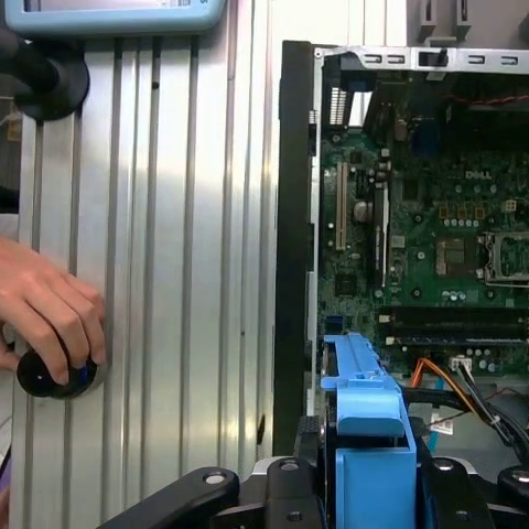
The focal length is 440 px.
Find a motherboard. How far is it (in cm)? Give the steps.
Position in the image: (434, 258)
Edge pixels: (432, 357), (438, 153)
Size in the image = √((438 - 432)² + (357 - 153)²) = 204 px
Actual size ≈ 20.4 cm
Distance from the camera = focal length × actual size / size in the image = 440 × 20.4 / 204 = 44.0 cm
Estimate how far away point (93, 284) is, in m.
0.45
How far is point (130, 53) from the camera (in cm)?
45.8
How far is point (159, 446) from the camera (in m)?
0.45
